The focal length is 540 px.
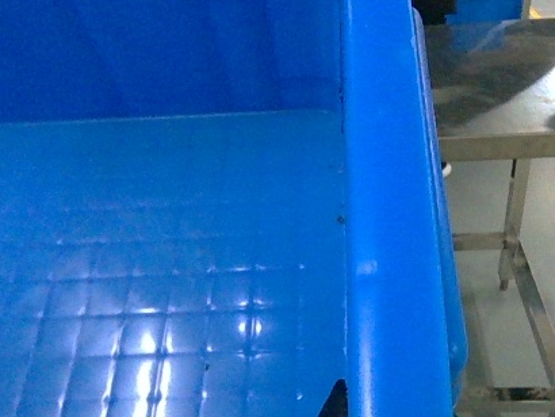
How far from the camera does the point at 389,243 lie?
0.089m

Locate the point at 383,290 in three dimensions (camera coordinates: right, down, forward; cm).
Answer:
(1.7, 1.3, 8.4)

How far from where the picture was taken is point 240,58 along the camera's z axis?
0.305m

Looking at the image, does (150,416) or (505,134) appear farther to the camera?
(505,134)

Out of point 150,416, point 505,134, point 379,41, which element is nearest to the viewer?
point 379,41

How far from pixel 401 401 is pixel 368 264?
0.90 inches

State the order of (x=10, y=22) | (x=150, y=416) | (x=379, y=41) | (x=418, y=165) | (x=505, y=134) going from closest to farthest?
1. (x=418, y=165)
2. (x=379, y=41)
3. (x=150, y=416)
4. (x=10, y=22)
5. (x=505, y=134)

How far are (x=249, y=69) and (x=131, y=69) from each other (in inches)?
2.57

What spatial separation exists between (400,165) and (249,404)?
0.172 metres

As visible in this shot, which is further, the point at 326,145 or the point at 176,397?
the point at 326,145

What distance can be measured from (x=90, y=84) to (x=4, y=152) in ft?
0.234

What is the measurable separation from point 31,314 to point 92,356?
0.044 m

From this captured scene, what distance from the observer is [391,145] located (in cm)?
10.0

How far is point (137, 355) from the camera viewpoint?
0.260 meters

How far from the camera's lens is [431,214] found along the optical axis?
0.298 feet

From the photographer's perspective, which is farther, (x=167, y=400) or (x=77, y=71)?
(x=77, y=71)

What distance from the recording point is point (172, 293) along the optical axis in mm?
278

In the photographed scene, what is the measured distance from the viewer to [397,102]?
0.106 metres

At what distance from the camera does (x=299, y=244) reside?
0.283 m

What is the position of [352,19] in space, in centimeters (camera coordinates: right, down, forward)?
(1.7, -4.2, 12.6)

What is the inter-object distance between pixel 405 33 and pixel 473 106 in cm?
78.5

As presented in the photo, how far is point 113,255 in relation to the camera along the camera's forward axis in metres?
0.297

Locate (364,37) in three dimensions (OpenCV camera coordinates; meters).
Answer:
(0.019, -0.036, 0.119)
